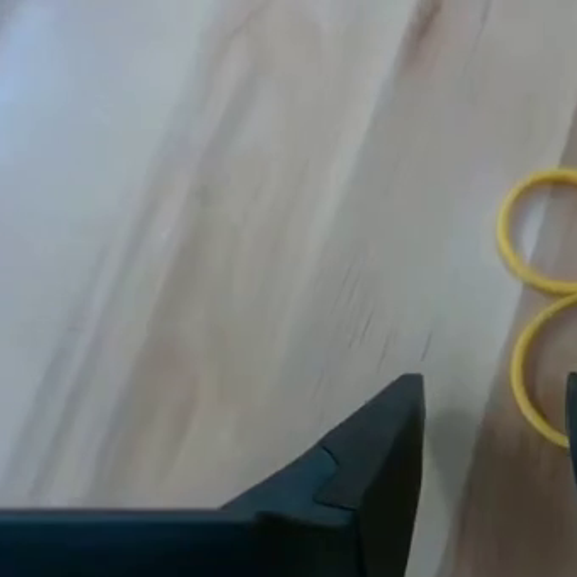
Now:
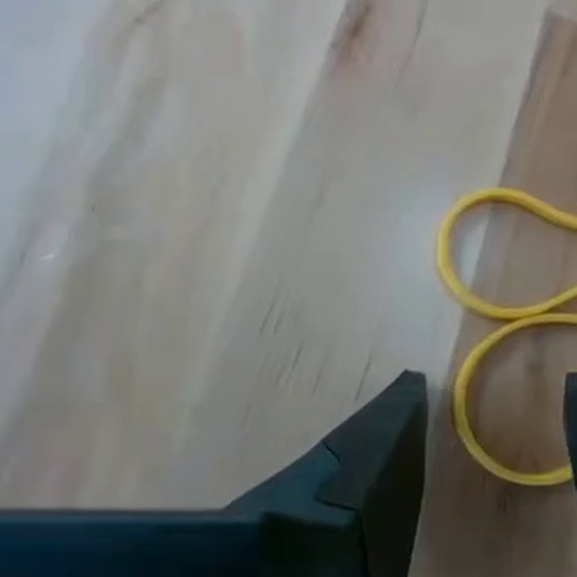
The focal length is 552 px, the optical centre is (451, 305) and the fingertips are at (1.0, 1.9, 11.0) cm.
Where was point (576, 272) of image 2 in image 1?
out of view
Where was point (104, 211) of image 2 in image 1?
[210, 199]
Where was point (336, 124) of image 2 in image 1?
[407, 116]
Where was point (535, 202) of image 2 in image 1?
out of view
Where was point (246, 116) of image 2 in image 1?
[329, 114]
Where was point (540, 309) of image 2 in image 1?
out of view
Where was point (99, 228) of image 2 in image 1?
[205, 214]
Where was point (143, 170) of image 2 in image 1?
[240, 158]
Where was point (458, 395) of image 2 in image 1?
[514, 366]
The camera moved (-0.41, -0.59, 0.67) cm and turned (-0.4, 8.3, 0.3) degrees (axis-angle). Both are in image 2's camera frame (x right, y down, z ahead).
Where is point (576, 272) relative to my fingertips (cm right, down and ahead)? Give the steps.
Same point in image 1: out of view, so can't triangulate
Estimated depth: about 11.1 cm
Right of the camera = (x - centre x) * depth / focal length = (576 - 451) * 11.1 / 552 = 2.5 cm
Down from the camera = (y - centre y) * depth / focal length = (272 - 305) * 11.1 / 552 = -0.7 cm
Offset = (right, down, depth) - fingertips = (2.5, -0.7, 11.1) - (1.0, 1.9, 11.0) = (1.5, -2.6, 0.1) cm
Between the fingers? no
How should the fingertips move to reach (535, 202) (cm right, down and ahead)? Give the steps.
Same point in image 1: out of view, so can't triangulate
Estimated depth: about 10.9 cm
Right of the camera = (x - centre x) * depth / focal length = (535 - 451) * 10.9 / 552 = 1.7 cm
Down from the camera = (y - centre y) * depth / focal length = (202 - 305) * 10.9 / 552 = -2.0 cm
Offset = (right, down, depth) - fingertips = (1.7, -2.0, 10.9) - (1.0, 1.9, 11.0) = (0.7, -3.9, -0.1) cm
Between the fingers? no
